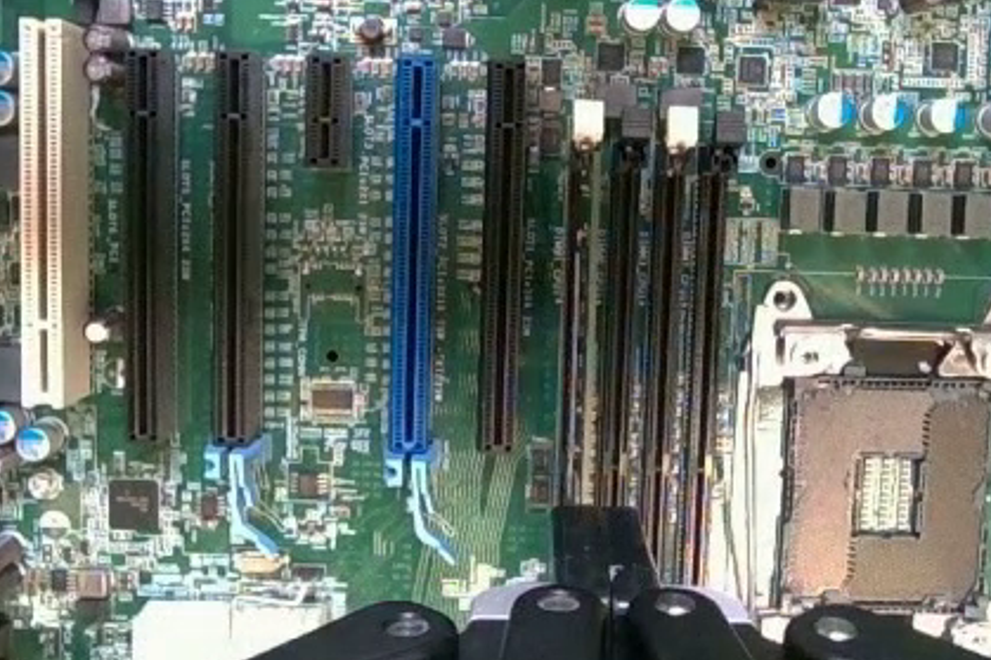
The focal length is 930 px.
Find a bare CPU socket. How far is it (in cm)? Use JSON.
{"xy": [902, 486], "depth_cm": 22.6}
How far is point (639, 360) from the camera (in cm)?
22.2
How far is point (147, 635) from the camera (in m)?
0.221
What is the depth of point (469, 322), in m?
0.223
